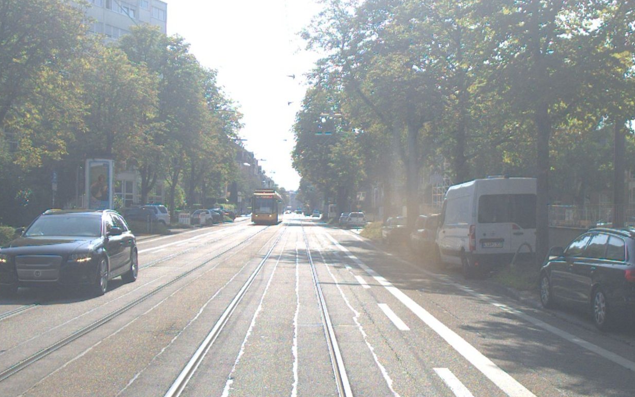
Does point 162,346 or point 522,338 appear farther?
point 522,338

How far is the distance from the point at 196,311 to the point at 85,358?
3.96 metres

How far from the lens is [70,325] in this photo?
1067 centimetres

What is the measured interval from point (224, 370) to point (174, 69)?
53.8 meters

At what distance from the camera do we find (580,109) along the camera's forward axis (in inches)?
730

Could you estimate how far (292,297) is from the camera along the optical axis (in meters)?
14.7

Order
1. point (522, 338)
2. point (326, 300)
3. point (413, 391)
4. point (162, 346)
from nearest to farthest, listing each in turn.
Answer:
point (413, 391)
point (162, 346)
point (522, 338)
point (326, 300)

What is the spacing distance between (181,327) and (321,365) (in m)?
3.02

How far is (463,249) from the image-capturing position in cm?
2230

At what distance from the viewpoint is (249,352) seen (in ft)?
29.0

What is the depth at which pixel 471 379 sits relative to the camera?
7596 mm

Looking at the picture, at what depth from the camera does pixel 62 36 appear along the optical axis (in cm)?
2860

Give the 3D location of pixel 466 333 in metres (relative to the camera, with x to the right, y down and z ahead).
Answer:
(1.91, 1.64, 10.66)

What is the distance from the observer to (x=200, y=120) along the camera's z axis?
209 feet

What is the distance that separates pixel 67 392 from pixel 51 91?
28016mm

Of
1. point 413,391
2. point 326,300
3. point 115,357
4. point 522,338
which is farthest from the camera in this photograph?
point 326,300

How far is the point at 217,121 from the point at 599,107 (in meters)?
58.2

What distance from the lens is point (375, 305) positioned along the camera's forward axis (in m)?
13.6

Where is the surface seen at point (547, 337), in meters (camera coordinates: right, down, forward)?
(2.96, 1.71, 10.75)

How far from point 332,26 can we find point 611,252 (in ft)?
92.3

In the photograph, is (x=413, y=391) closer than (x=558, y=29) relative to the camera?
Yes

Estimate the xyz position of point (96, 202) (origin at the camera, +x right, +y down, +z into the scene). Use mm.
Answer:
(-11891, 176, 45037)

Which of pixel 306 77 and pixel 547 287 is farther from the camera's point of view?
pixel 306 77
